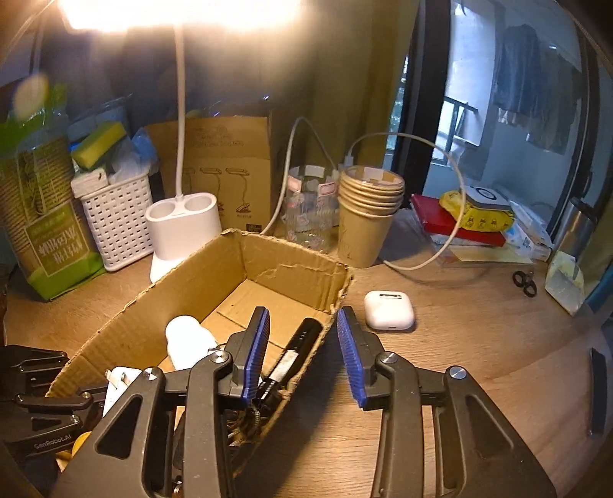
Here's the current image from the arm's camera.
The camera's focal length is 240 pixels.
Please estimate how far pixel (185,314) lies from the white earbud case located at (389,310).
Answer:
The vector from pixel (185,314) to the white earbud case located at (389,310) has a length of 7.7 inches.
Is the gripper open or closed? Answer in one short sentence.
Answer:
The gripper is open.
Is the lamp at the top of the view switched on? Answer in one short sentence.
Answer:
Yes, the lamp is lit.
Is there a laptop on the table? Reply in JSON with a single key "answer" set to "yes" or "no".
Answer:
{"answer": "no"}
